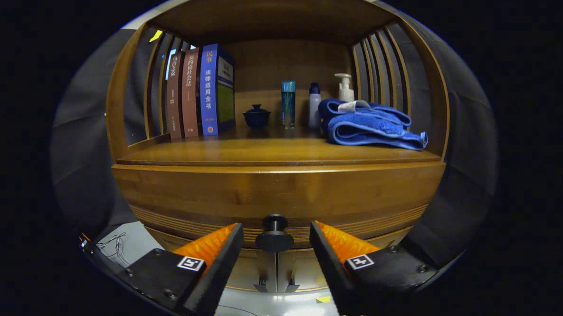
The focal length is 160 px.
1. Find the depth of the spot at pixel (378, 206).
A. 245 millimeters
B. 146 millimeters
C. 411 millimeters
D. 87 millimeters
B
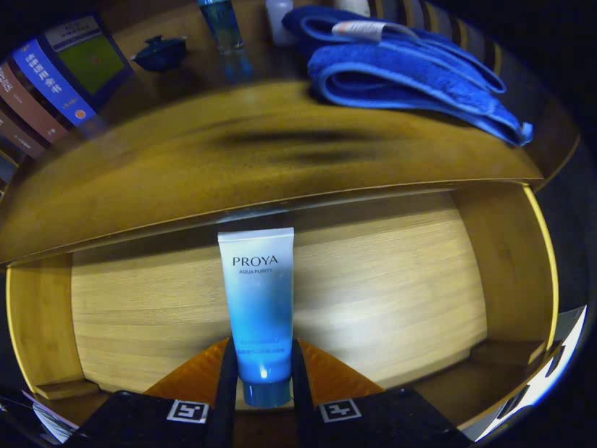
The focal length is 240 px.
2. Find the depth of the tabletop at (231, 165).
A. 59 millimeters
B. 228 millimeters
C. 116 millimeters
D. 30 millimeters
C
